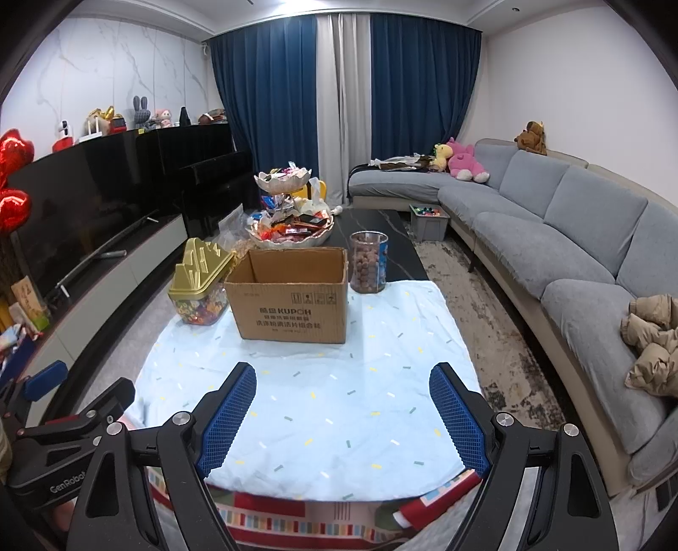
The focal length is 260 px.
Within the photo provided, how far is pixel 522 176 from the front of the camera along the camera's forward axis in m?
1.54

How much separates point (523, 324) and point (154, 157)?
2.62 m

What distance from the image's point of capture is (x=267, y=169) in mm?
2560

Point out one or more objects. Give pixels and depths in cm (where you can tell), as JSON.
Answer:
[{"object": "black tabletop", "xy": [404, 259], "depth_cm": 84.3}, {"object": "grey bin", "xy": [428, 218], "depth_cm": 181.1}, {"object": "light blue cloth", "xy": [314, 403], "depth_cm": 41.8}, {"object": "grey sofa", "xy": [572, 254]}, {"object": "gold lid", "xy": [201, 282], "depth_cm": 55.1}, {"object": "two-tier white bowl stand", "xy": [290, 225], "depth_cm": 78.3}]

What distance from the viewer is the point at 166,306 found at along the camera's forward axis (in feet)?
4.38

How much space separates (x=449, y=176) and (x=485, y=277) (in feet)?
4.09

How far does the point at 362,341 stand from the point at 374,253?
8.59 inches

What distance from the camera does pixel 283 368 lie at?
1.589 ft

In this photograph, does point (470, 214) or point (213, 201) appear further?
point (213, 201)

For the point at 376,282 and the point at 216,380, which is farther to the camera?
the point at 376,282

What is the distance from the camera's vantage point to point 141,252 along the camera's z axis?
4.027ft

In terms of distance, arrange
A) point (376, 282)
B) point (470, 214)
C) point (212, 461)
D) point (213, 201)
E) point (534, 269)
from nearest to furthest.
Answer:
point (212, 461)
point (376, 282)
point (534, 269)
point (470, 214)
point (213, 201)

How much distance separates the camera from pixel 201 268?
1.863 ft

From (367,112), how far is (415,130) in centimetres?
55.3

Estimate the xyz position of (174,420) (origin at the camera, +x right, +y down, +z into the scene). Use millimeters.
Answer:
(-61, 46, 72)

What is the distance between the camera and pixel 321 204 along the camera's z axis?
1075mm

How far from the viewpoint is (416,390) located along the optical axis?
16.92 inches

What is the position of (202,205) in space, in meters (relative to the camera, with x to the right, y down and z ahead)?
(-1.176, -0.719, 1.877)
